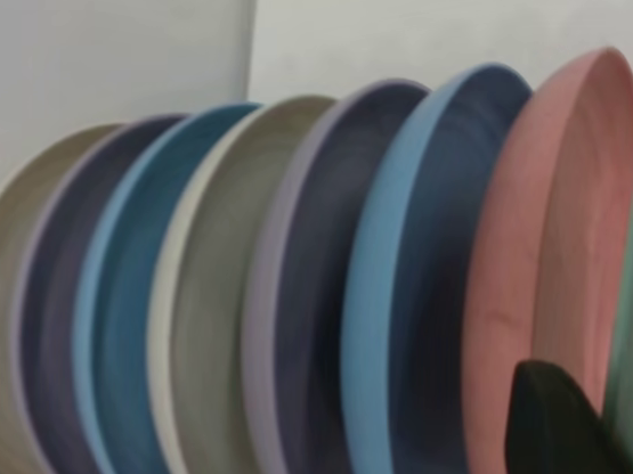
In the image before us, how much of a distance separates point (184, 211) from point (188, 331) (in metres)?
0.042

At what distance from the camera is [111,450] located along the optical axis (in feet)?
0.812

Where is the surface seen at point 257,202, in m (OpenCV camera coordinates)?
(-0.023, -0.013, 0.270)

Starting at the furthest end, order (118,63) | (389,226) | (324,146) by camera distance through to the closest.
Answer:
(118,63)
(324,146)
(389,226)

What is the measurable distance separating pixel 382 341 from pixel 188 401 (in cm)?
9.0

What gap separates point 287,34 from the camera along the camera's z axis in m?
0.479

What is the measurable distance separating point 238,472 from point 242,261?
0.257 ft

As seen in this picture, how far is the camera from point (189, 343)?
0.240 m

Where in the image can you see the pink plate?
(542, 259)

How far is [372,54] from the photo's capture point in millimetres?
446

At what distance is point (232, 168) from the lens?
0.832ft

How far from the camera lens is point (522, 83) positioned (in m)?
0.262

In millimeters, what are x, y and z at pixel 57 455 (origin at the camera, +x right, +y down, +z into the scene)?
(-99, 84, 269)

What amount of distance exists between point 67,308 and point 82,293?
35mm

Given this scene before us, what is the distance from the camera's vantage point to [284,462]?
20.3 cm

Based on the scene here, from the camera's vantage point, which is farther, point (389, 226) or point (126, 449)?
point (126, 449)

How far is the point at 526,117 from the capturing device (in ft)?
0.615

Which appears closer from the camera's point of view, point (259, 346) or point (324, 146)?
point (259, 346)
